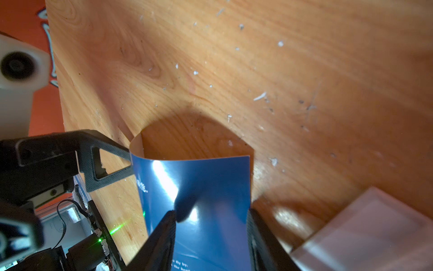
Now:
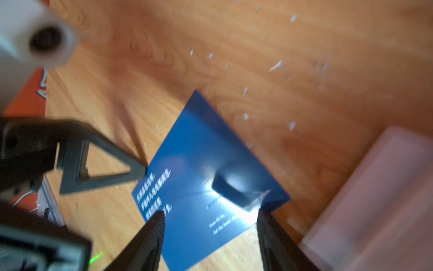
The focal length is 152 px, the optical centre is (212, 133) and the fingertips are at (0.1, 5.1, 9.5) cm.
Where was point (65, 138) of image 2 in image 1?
[78, 146]
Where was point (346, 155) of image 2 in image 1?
[326, 203]
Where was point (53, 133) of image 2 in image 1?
[64, 143]
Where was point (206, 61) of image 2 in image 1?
[191, 78]
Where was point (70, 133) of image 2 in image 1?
[80, 140]
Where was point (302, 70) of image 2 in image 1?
[287, 106]
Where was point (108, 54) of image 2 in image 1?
[102, 55]
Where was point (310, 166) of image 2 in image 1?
[290, 204]
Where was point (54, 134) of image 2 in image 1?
[65, 144]
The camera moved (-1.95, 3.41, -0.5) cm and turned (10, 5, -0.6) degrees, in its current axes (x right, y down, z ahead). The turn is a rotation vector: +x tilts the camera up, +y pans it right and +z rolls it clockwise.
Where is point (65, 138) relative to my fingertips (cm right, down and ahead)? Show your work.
In image 1: (78, 146)
Lens distortion: small
Without the rotation = (78, 146) rotated by (-10, -5, 0.6) degrees = (47, 174)
Parallax in y = 174 - 138 = 36 px
Pixels from centre = 174 - 133 = 41 px
Depth = (focal length * move down - pixels from centre * move ahead) / parallax = (152 * 3.41 - 41 * (-0.5)) / 36 = (518.32 - (-20.5)) / 36 = 538.82 / 36 = 15.0 cm
Right of the camera = (x - centre x) * depth / focal length = (65 - 212) * 15.0 / 152 = -14.5 cm
Down from the camera = (y - centre y) * depth / focal length = (138 - 133) * 15.0 / 152 = 0.5 cm
Offset = (right, down, depth) - fingertips = (-14.5, 0.5, 15.0) - (0.1, 5.1, 9.5) = (-14.6, -4.6, 5.5) cm
If I closed now, would that point be between the fingertips? no
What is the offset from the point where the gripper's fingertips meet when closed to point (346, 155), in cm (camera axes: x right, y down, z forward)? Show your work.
In image 1: (326, 203)
Lens distortion: small
Without the rotation = (326, 203) rotated by (-10, -5, 0.6) degrees = (316, 234)
Parallax in y = 234 - 155 = 79 px
Pixels from centre = 234 - 133 = 101 px
Depth = (focal length * move down - pixels from centre * move ahead) / parallax = (152 * 3.41 - 101 * (-0.5)) / 79 = (518.32 - (-50.5)) / 79 = 568.82 / 79 = 7.2 cm
Right of the camera = (x - centre x) * depth / focal length = (346 - 212) * 7.2 / 152 = 6.3 cm
Down from the camera = (y - centre y) * depth / focal length = (155 - 133) * 7.2 / 152 = 1.0 cm
Offset = (right, down, depth) - fingertips = (6.3, 1.0, 7.2) - (0.1, 5.1, 9.5) = (6.2, -4.1, -2.3) cm
If I closed now, would that point be between the fingertips? no
